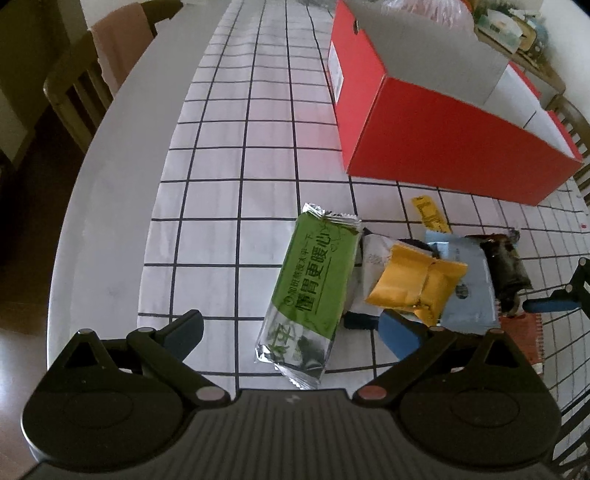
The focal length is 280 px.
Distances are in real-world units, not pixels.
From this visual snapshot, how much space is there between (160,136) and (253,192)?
124 mm

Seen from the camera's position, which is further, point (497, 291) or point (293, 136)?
point (293, 136)

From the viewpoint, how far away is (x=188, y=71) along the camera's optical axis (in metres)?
0.293

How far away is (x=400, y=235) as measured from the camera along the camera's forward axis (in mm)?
218

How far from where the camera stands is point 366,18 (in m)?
0.244

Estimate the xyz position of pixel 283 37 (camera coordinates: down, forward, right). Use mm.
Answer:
(-329, 346, -13)

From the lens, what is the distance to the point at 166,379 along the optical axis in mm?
63

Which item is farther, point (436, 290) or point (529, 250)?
point (529, 250)

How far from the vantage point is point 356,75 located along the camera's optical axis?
0.637 ft

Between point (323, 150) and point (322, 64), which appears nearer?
point (323, 150)

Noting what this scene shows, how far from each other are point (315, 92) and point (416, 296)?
25.1 cm

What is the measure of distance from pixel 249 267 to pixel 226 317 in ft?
0.130

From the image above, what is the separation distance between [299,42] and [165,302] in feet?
1.321

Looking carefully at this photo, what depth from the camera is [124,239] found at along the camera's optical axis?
19.5 centimetres

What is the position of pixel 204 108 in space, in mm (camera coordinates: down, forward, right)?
(-147, 260, -94)

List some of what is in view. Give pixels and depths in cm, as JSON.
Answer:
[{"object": "red box", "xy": [454, 148], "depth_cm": 18.5}, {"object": "green packet", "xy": [313, 284], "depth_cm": 17.4}]

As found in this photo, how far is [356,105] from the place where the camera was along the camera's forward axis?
19.8cm

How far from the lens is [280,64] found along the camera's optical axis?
0.308m
